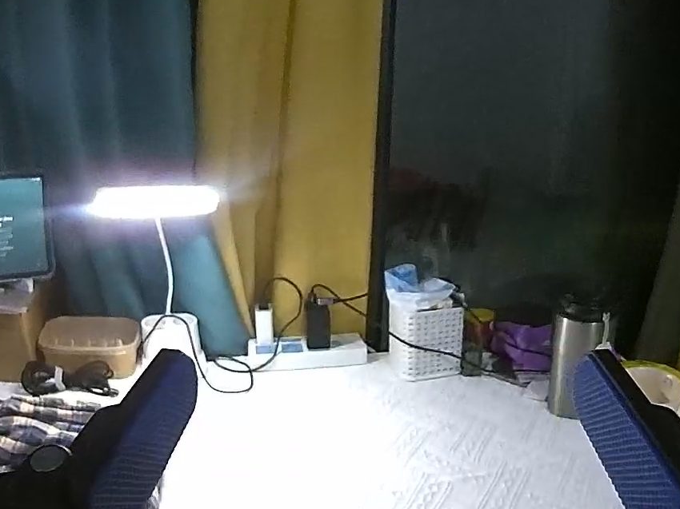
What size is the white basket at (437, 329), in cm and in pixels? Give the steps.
True size ~ 11.0 cm
Edges: (389, 343), (462, 343)
Apparent size = 462 - 389 = 73 px
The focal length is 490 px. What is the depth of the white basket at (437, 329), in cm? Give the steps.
Distance = focal length * true size / apparent size = 490 * 11.0 / 73 = 73.8 cm
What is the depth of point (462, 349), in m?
0.74
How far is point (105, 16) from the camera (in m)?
0.59
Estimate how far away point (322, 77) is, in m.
0.67
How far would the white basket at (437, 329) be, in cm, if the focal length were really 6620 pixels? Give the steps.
Distance = focal length * true size / apparent size = 6620 * 11.0 / 73 = 997.5 cm
